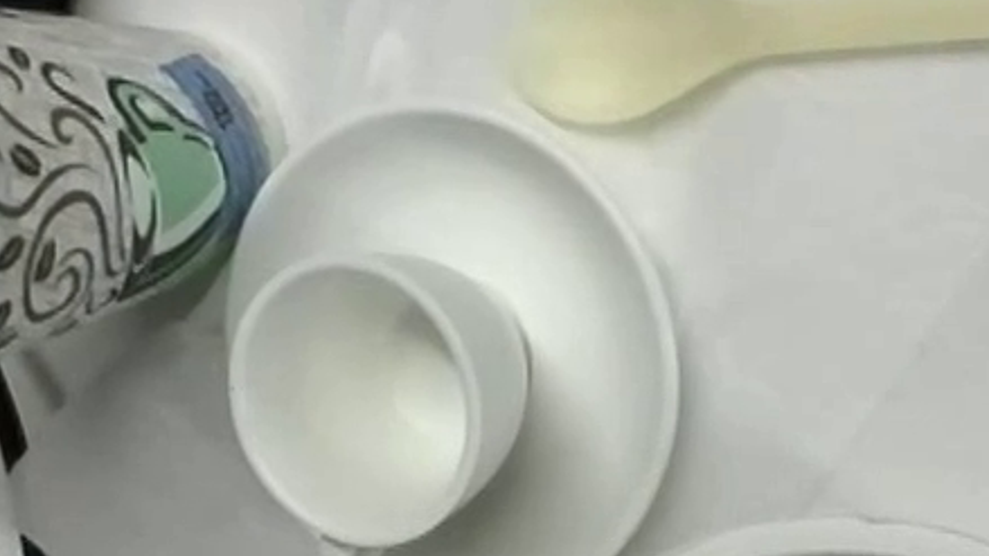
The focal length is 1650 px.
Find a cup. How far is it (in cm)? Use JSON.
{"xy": [379, 343], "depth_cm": 34.5}
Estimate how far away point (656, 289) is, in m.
0.34
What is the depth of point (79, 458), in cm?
44.0
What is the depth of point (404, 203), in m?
0.35
